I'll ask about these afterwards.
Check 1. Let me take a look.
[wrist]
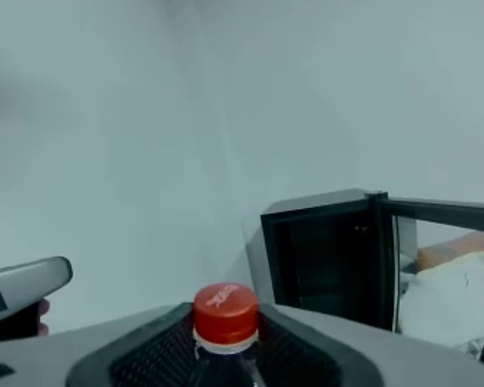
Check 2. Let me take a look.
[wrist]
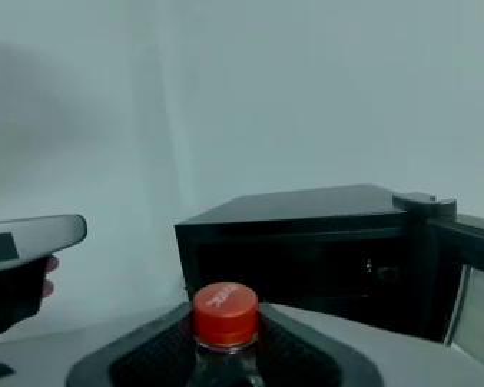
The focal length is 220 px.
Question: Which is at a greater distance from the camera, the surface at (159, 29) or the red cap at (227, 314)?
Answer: the surface at (159, 29)

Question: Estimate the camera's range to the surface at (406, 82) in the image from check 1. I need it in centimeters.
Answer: 76.9cm

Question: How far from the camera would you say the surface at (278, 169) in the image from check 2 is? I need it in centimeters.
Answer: 59.0cm

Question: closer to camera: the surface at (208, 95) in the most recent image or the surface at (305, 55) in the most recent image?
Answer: the surface at (305, 55) in the most recent image

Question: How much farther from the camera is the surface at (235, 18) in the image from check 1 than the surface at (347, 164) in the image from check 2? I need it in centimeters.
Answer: 47.6cm

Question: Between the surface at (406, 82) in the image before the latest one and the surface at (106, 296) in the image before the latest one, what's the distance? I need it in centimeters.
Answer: 132.4cm

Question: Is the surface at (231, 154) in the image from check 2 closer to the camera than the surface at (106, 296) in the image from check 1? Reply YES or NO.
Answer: NO

